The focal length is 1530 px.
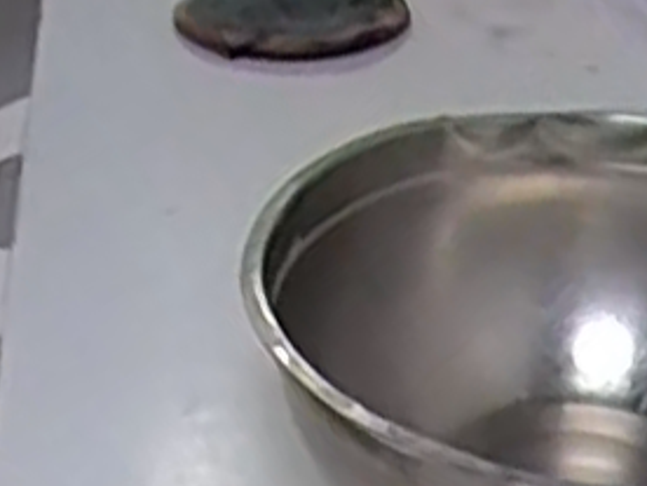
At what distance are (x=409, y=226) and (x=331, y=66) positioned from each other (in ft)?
2.259

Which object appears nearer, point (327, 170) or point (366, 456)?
point (366, 456)

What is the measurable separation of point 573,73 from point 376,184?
501mm

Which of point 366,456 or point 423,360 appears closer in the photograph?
point 366,456

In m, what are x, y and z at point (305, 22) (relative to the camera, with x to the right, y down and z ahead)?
(-0.016, -0.207, 1.453)

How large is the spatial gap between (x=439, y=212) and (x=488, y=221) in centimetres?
3.1

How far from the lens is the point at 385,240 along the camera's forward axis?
2.689 feet

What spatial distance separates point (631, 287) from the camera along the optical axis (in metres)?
0.826

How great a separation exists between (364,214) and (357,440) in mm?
200

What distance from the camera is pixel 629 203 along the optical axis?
80.1cm

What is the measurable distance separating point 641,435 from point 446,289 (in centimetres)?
14.5

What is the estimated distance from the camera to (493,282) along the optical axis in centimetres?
81.9

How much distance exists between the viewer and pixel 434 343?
82.1 cm

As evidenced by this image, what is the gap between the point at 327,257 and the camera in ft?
2.670

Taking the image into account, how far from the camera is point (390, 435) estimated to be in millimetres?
611

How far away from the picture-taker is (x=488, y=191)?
83.2 cm

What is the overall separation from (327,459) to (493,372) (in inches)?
6.61

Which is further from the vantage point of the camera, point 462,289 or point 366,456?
point 462,289

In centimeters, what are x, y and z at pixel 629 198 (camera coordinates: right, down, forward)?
(16.2, -2.4, 80.1)

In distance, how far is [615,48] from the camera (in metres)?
1.361

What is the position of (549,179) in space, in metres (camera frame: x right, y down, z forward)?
(0.126, -0.036, 0.849)
